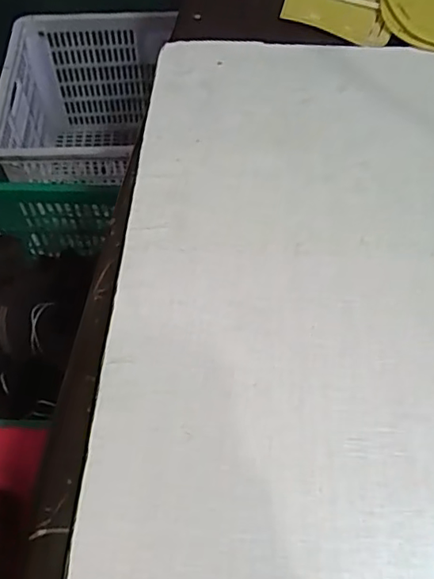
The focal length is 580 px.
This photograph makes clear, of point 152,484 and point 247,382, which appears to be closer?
point 152,484

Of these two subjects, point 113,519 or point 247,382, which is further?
point 247,382

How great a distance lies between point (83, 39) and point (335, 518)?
1.27m

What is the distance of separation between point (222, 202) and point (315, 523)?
0.18 m

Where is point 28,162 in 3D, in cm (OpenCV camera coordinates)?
(-33.9, -22.8, 103.1)

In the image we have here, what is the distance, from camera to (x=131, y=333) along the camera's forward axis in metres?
0.28

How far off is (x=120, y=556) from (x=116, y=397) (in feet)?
0.21

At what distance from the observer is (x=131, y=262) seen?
301mm

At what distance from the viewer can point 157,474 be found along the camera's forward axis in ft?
0.79

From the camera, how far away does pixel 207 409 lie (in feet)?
0.84

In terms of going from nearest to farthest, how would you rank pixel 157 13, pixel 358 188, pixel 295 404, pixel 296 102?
pixel 295 404 → pixel 358 188 → pixel 296 102 → pixel 157 13

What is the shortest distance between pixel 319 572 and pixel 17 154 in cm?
94.5

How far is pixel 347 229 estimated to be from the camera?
1.035ft

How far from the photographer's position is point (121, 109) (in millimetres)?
1438

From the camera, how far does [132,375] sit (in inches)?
10.45

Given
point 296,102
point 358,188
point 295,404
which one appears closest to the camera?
point 295,404

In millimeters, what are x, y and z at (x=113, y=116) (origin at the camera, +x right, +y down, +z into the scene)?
(-264, -441, 1454)

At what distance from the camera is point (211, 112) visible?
368mm

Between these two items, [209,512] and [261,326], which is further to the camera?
[261,326]

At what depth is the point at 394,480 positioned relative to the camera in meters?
0.24

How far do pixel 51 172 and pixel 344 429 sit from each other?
917mm

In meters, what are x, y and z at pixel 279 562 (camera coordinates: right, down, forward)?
(0.024, 0.104, 0.224)
